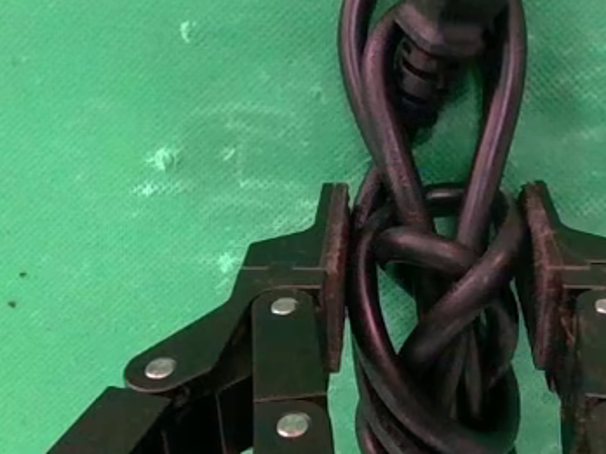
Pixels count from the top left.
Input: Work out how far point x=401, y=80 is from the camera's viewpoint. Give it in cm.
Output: 16 centimeters
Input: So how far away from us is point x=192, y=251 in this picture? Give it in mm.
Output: 194 millimeters
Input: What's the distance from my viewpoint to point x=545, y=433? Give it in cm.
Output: 19 centimeters
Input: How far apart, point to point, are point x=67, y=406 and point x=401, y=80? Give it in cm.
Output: 13 centimeters
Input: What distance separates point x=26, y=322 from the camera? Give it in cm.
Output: 21 centimeters
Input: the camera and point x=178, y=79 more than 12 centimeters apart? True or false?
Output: true
